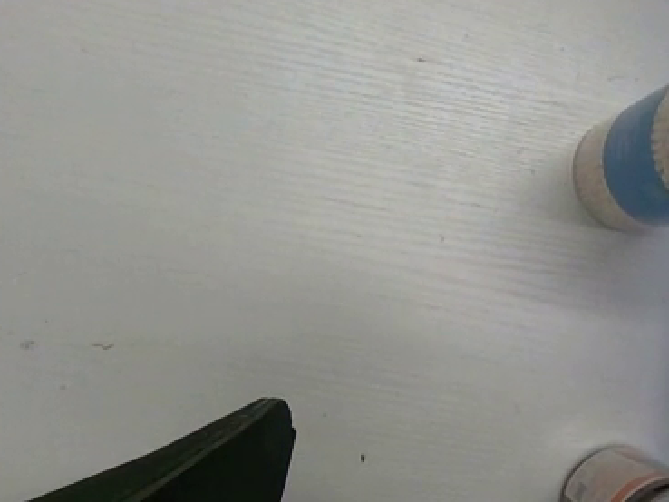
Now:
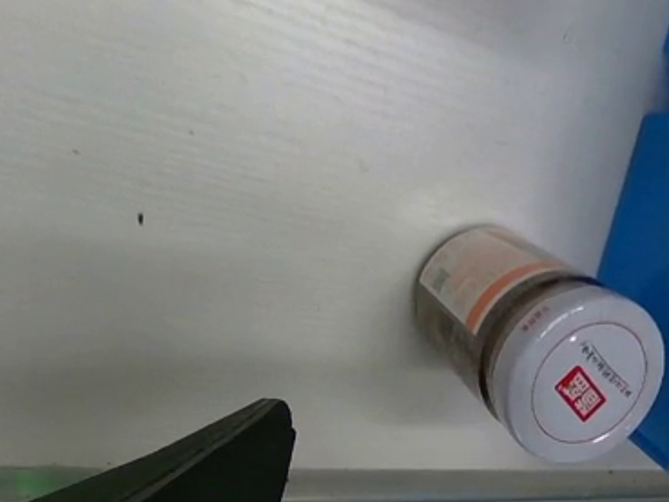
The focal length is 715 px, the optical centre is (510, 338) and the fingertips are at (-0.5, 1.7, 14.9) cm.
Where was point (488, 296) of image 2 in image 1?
[615, 501]
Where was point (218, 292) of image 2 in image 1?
out of view
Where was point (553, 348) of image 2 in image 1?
out of view
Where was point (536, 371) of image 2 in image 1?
out of view
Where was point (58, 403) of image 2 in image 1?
out of view
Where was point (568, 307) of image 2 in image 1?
out of view
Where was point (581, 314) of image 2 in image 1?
out of view
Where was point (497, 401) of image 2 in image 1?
out of view
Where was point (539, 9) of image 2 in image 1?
[640, 285]
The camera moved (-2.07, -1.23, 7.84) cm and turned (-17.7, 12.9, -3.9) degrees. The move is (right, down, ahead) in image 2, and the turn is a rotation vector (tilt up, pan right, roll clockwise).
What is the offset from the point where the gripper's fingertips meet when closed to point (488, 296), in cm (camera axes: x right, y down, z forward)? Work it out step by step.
Same point in image 1: (615, 501)
Lens distortion: small
With the camera's turn undone = (615, 501) rotated by (17.7, -12.9, 3.9) degrees = (448, 277)
Disparity in x = 448 - 488 = -40 px
Pixels from centre = 448 - 510 = -62 px
Depth = (focal length * move right - pixels from centre * move ahead) / disparity = (715 * (-2.07) - (-62) * 7.84) / (-40) = (-1480.05 - (-486.08)) / (-40) = -993.97 / (-40) = 24.8 cm
Right of the camera = (x - centre x) * depth / focal length = (488 - 510) * 24.8 / 715 = -0.8 cm
Down from the camera = (y - centre y) * depth / focal length = (296 - 338) * 24.8 / 715 = -1.5 cm
From the fingertips = (right, down, depth) - fingertips = (-0.8, -1.5, 24.8) - (-0.5, 1.7, 14.9) = (-0.3, -3.2, 9.9) cm
Would the fingertips close on that exact spot? no
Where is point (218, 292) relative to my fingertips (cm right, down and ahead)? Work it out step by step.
Same point in image 1: out of view, so can't triangulate
Depth by eye ~ 26.6 cm
Right of the camera = (x - centre x) * depth / focal length = (218 - 510) * 26.6 / 715 = -10.9 cm
Down from the camera = (y - centre y) * depth / focal length = (292 - 338) * 26.6 / 715 = -1.7 cm
From the fingertips = (right, down, depth) - fingertips = (-10.9, -1.7, 26.6) - (-0.5, 1.7, 14.9) = (-10.4, -3.4, 11.7) cm
Would the fingertips close on that exact spot? no
